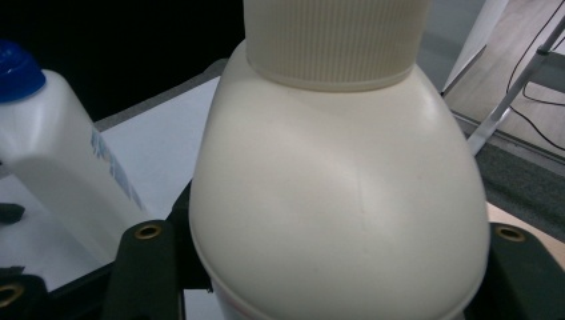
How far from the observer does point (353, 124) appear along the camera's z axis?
67 mm

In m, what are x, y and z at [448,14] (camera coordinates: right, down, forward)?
(0.778, -0.680, 1.343)

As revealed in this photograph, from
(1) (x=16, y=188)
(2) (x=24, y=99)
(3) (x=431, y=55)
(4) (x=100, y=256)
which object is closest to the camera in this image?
(2) (x=24, y=99)

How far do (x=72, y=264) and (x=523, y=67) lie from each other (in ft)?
7.914

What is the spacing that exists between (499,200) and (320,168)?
142.9cm

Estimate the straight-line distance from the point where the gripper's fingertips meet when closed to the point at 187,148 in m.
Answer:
0.359

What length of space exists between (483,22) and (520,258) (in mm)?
1804

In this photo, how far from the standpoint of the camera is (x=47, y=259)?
31.9 cm

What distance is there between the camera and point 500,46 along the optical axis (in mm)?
2050

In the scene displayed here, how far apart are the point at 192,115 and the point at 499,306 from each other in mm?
482

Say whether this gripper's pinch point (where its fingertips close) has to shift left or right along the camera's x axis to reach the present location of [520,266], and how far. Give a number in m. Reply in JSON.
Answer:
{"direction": "right", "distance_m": 0.048}

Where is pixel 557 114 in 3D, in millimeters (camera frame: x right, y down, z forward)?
(1479, -244, 1546)

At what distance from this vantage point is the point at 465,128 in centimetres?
144.9

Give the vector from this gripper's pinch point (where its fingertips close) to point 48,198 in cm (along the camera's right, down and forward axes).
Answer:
(-17.0, 2.0, 8.6)

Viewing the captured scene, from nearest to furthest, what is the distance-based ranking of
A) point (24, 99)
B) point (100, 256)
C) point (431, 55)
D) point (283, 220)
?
point (283, 220) → point (24, 99) → point (100, 256) → point (431, 55)

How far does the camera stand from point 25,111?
0.177 m

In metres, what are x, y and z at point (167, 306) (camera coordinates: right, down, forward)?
(-0.023, 0.030, 0.058)

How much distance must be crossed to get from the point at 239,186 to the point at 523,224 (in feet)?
1.512

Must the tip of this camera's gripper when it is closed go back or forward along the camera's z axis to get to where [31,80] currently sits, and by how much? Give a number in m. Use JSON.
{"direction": "forward", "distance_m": 0.069}

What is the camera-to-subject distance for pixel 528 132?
1.440 meters

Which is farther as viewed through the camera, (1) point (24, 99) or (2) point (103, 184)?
(2) point (103, 184)

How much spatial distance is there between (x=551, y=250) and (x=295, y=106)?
0.453 m

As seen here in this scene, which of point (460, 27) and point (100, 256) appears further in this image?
point (460, 27)

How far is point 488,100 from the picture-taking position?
161.1cm

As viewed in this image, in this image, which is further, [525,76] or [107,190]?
[525,76]

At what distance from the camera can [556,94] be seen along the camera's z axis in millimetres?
1660

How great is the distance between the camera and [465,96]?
1.635 meters
